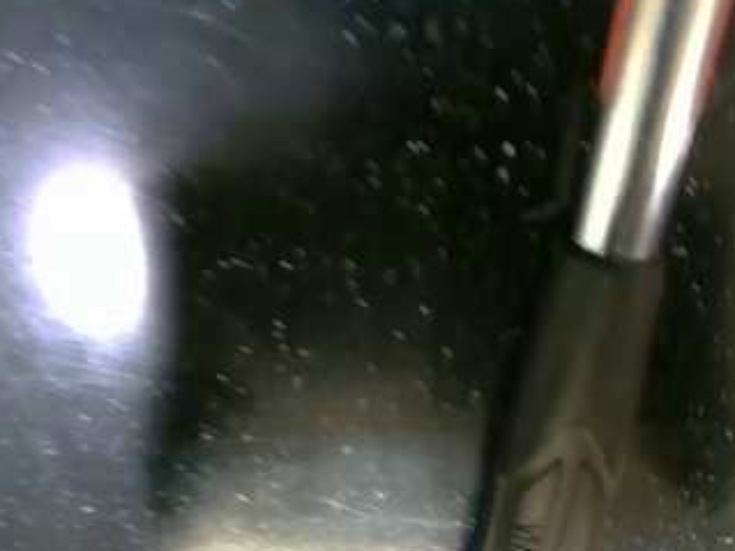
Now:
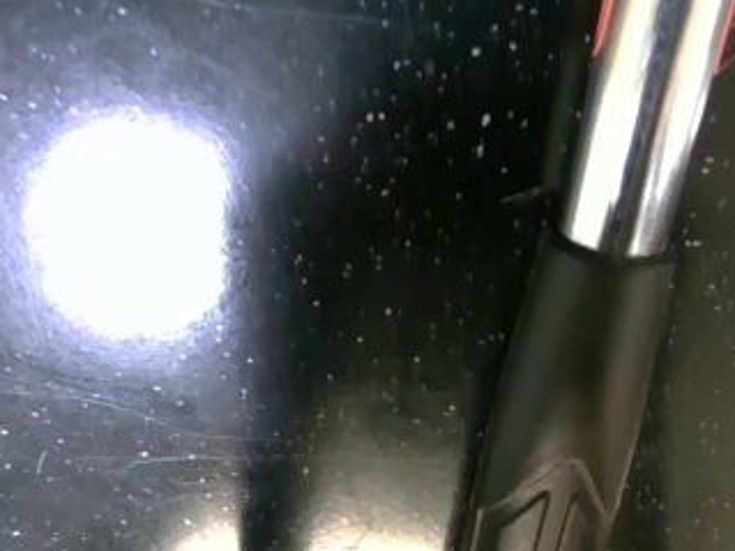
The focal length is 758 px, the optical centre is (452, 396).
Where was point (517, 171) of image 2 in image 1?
[535, 193]
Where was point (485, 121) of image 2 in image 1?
[508, 150]
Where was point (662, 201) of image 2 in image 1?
[656, 212]
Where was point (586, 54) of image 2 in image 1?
[591, 95]
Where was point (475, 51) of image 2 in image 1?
[498, 91]
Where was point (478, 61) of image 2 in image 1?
[500, 99]
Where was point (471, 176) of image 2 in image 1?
[495, 197]
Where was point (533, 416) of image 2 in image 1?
[547, 397]
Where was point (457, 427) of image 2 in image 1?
[479, 410]
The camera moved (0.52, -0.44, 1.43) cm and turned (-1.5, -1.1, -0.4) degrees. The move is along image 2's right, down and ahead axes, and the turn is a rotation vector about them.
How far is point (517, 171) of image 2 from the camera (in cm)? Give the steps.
In image 1: (535, 193)
Lens distortion: small
Without the rotation = (535, 193) rotated by (1.5, 1.1, 0.4) degrees = (552, 172)
Parallax in x = 552 − 517 = 35 px
Pixels from centre = 552 − 452 = 100 px
Depth = (focal length × move right − pixels from centre × move ahead) ÷ parallax = (758 × 0.52 − 100 × 1.43) ÷ 35 = (394.16 − 143) ÷ 35 = 251.16 ÷ 35 = 7.2 cm
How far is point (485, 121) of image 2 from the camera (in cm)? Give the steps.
In image 1: (508, 150)
Lens distortion: small
Without the rotation = (508, 150) rotated by (1.5, 1.1, 0.4) degrees = (525, 128)
Parallax in x = 525 − 485 = 40 px
Pixels from centre = 525 − 452 = 73 px
Depth = (focal length × move right − pixels from centre × move ahead) ÷ parallax = (758 × 0.52 − 73 × 1.43) ÷ 40 = (394.16 − 104.39) ÷ 40 = 289.77 ÷ 40 = 7.2 cm
